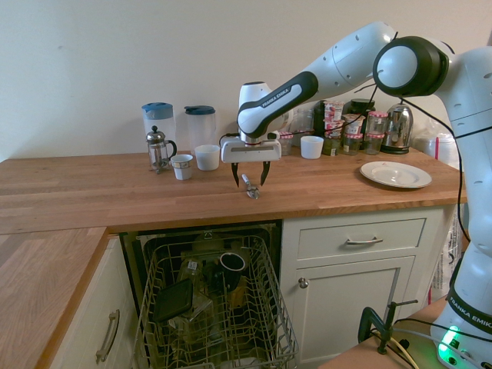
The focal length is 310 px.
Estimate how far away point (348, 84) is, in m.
0.688
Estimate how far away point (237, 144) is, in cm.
98.5
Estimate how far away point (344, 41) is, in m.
0.656
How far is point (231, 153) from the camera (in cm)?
99.7
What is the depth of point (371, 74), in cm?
65.3
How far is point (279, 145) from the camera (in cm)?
100.3
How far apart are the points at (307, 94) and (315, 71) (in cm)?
5.3
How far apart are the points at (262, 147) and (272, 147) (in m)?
0.034
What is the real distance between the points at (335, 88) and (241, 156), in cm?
39.9
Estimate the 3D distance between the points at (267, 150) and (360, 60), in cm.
43.6
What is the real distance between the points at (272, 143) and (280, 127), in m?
0.116
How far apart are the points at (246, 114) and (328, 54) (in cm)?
24.5
